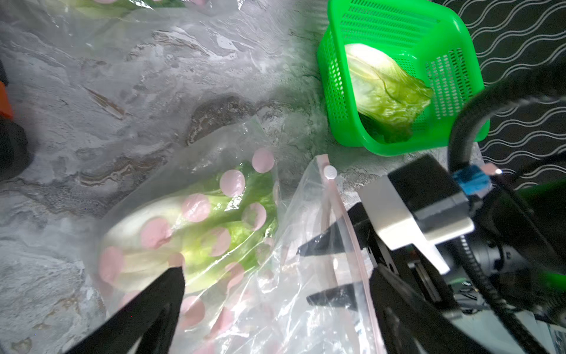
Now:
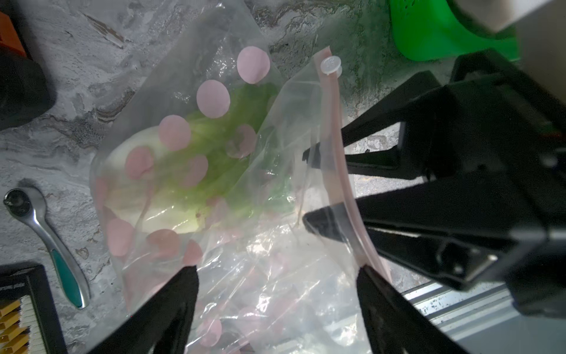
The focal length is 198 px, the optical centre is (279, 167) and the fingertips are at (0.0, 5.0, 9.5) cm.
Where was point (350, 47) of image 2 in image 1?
[305, 134]
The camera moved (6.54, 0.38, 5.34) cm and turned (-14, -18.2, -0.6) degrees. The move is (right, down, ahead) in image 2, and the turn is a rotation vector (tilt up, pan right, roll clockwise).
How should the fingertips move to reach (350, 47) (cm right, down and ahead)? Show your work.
In image 1: (305, 134)
Lens distortion: small
Without the rotation = (305, 134) rotated by (14, 18.2, 0.6) degrees = (380, 75)
Disparity in x = 380 − 350 = 30 px
Pixels from centre = 380 − 279 = 101 px
Depth = (focal length × move right − pixels from centre × move ahead) ÷ disparity = (198 × 6.54 − 101 × 5.34) ÷ 30 = (1294.92 − 539.34) ÷ 30 = 755.58 ÷ 30 = 25.2 cm
Right of the camera ≈ 9.1 cm
Down from the camera ≈ -14.3 cm
From the fingertips = (right, down, depth) − fingertips = (9.1, -14.3, 25.2) − (0.0, 5.0, 9.5) = (9.1, -19.3, 15.7) cm
If I closed now, would that point be between the fingertips? no
